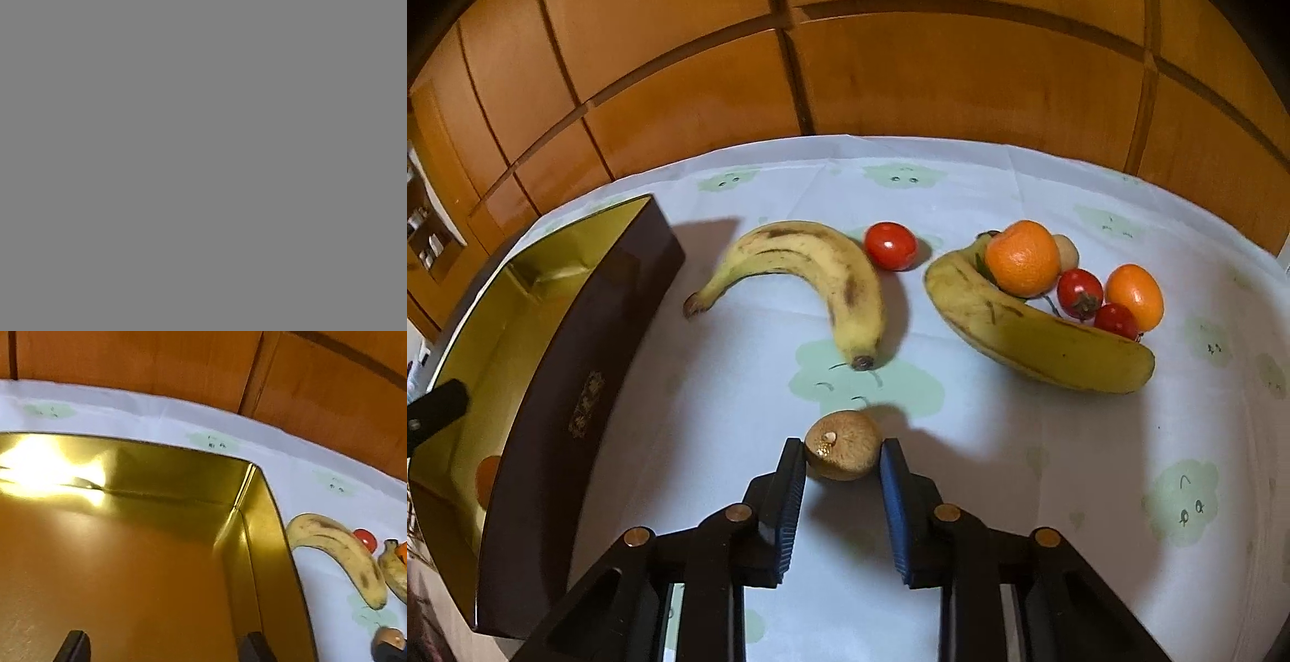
Input: what depth is pixel 246,390 at
Roughly is fine.
Output: I'd estimate 0.45 metres.
Input: which one is more distant pixel 276,432 or pixel 60,538
Output: I'd go with pixel 276,432.
Input: Compute the depth of pixel 280,381 in camera coordinates. Roughly is fine.
Output: The depth is 0.44 metres.
Input: What distance is there between pixel 152,361 and pixel 276,432? Roughly is fine.
Output: Roughly 0.21 metres in a straight line.
